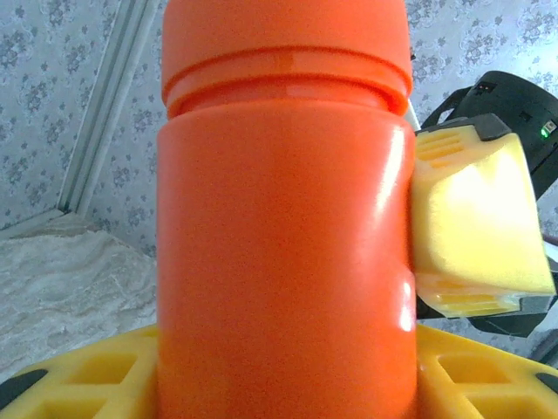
[request] What is the distance between the camera and point (227, 271)?
[reply] 2 inches
[request] I'd like the distance from the camera to point (40, 175).
[reply] 24 inches
[request] Measure point (469, 287) to point (227, 271), straight line.
[reply] 2 inches
[request] How far apart are point (40, 175) and point (420, 271) in real space, point to point?
[reply] 28 inches
[request] What's the straight distance from point (98, 245) over to point (131, 230)?
[reply] 4 inches
[request] camera to point (98, 245) distance pls
[reply] 25 inches
